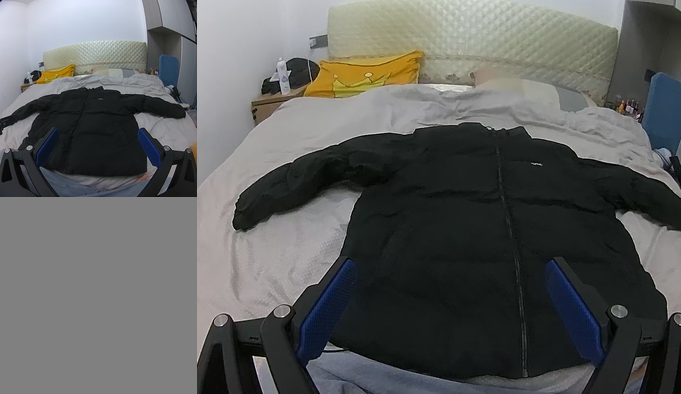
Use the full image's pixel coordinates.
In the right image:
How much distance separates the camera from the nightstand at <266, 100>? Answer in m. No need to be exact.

1.13 meters.

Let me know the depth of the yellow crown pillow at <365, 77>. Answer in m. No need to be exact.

1.14 meters.

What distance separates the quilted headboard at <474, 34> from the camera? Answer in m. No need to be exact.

1.13 meters.

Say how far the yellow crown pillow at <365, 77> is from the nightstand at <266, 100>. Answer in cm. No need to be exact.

66 centimeters.

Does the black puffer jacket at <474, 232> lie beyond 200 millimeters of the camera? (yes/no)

Yes.

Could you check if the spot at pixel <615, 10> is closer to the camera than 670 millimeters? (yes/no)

No.

